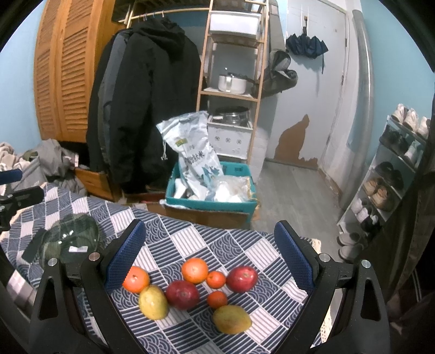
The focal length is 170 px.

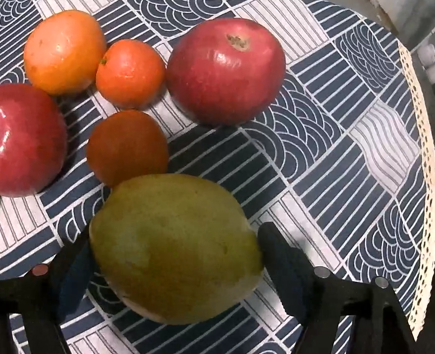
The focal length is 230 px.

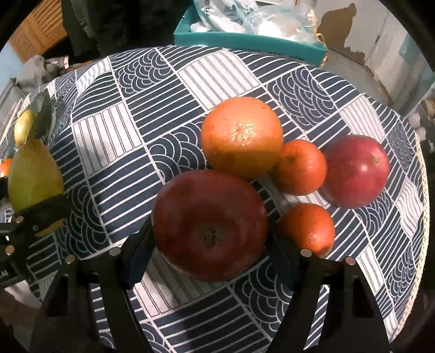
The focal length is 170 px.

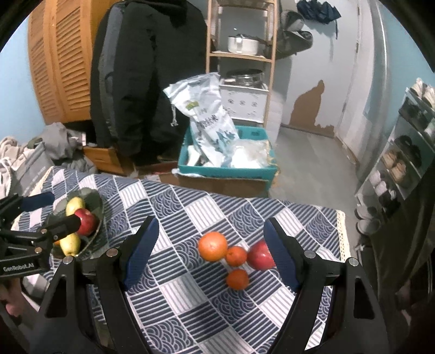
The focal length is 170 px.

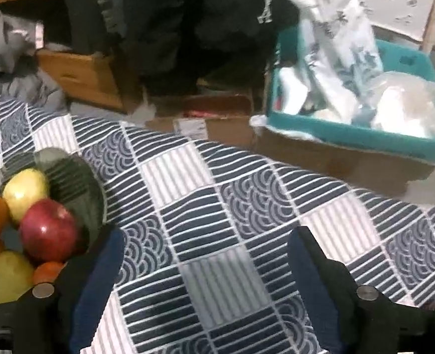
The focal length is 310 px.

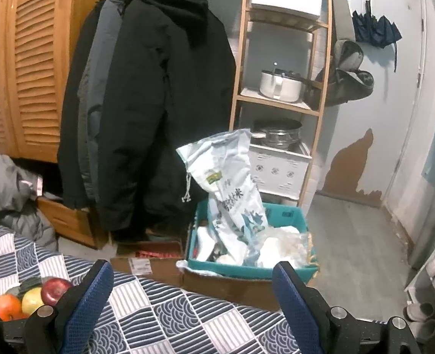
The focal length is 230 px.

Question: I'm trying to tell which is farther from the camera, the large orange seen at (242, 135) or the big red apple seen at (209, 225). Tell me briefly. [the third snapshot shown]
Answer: I'd go with the large orange.

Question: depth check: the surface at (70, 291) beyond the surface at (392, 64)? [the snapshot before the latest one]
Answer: No.

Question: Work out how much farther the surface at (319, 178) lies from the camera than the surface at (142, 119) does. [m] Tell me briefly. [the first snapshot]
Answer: 0.914 metres farther.

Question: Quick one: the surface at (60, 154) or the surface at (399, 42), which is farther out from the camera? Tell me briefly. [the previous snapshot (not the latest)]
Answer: The surface at (399, 42), by depth.

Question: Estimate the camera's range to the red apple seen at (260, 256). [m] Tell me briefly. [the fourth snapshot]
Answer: I'd say 0.296 metres.

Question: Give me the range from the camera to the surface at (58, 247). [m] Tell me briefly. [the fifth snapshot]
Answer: 0.288 metres or so.

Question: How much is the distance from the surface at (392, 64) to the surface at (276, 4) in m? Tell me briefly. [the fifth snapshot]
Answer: Estimated: 0.309 metres.

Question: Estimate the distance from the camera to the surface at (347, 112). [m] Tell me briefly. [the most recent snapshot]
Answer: It's 1.361 metres away.

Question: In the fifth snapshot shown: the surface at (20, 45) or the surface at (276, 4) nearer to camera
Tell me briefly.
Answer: The surface at (276, 4).

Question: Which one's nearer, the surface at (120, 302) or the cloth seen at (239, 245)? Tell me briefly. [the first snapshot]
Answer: The surface at (120, 302) is closer to the camera.

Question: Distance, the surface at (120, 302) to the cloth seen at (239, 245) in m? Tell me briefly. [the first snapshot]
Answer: They're about 0.345 metres apart.

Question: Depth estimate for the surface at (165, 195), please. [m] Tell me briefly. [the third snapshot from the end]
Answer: Somewhere near 0.437 metres.

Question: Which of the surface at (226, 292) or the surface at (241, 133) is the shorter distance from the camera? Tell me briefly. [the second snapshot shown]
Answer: It looks like the surface at (226, 292) is nearer.

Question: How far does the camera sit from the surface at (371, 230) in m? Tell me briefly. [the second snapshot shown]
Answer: Close to 0.154 metres.

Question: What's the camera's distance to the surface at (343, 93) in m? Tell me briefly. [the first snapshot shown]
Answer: Depth: 1.126 metres.

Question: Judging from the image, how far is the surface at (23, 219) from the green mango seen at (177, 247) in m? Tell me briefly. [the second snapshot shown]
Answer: The distance is about 0.120 metres.

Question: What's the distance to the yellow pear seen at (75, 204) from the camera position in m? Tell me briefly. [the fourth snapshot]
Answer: Maybe 0.356 metres.

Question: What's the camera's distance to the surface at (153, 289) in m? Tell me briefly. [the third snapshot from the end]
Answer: Looks like 0.274 metres.

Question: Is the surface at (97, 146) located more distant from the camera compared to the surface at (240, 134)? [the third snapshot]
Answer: Yes.

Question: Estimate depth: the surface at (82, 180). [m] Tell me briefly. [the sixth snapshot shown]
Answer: Maybe 0.648 metres.

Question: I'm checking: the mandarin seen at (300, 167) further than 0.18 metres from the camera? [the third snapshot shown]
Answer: No.

